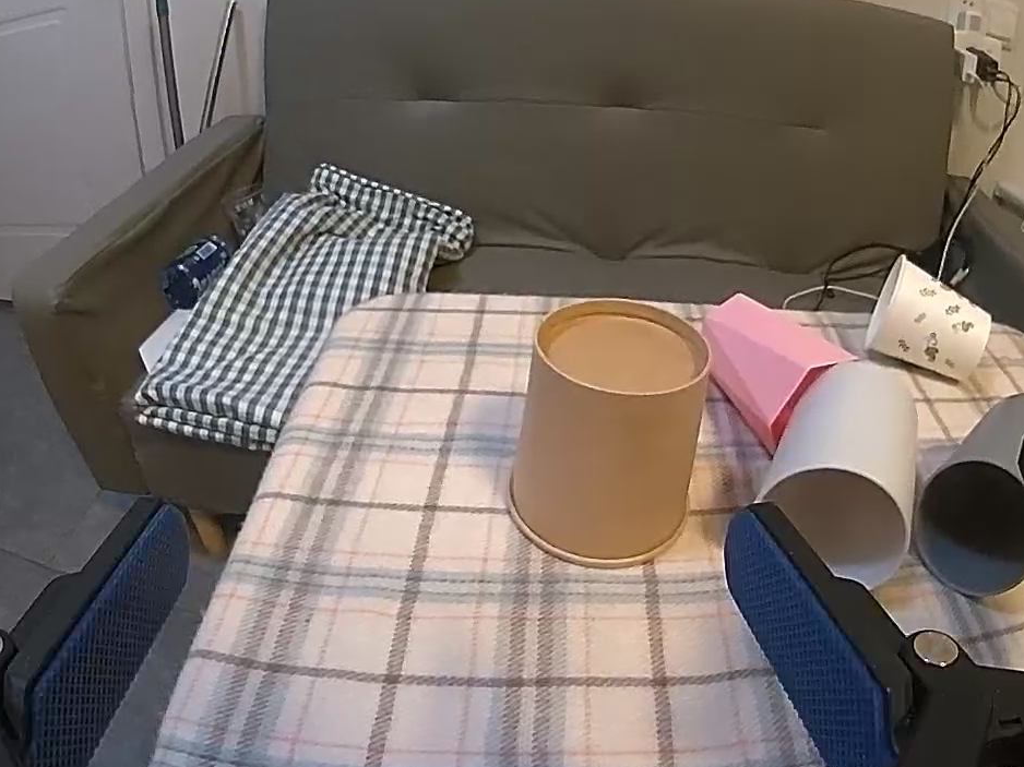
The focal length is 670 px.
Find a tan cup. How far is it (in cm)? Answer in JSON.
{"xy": [621, 375], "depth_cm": 25.8}
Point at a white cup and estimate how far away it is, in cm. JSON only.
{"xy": [925, 325], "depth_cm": 36.6}
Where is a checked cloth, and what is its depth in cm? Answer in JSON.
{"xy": [343, 242], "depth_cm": 89.9}
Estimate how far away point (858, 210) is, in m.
0.93
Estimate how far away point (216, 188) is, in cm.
98.9
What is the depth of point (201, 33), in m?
1.11
